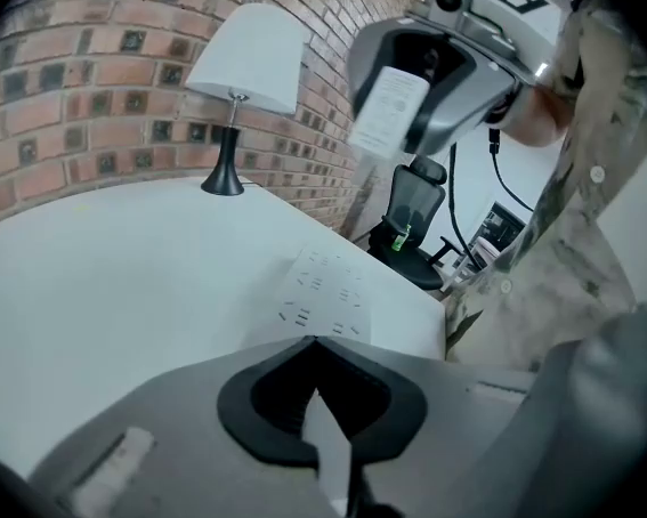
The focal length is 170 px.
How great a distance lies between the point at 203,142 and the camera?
11.79 inches

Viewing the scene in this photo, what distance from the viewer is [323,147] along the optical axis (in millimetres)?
654

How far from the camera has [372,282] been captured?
252mm

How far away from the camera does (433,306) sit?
0.856ft

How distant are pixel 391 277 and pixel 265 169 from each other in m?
0.493

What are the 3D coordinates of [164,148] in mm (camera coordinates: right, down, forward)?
(-330, -233, 237)

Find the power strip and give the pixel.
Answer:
(328, 292)

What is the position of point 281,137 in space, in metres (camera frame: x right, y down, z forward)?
(-0.129, -0.388, 0.466)

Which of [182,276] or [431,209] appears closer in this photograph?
[182,276]

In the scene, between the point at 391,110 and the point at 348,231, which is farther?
the point at 348,231

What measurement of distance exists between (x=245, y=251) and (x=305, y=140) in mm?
552

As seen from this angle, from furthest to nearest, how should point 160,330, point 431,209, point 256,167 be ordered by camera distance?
1. point 431,209
2. point 256,167
3. point 160,330

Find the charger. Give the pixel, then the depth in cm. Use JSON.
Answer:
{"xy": [386, 108], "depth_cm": 5.3}

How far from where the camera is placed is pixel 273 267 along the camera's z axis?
0.201 m

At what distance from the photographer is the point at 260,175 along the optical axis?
497mm

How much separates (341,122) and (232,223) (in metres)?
0.714

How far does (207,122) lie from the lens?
0.906ft

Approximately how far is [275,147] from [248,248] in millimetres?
436

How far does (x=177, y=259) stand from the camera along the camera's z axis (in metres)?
0.149
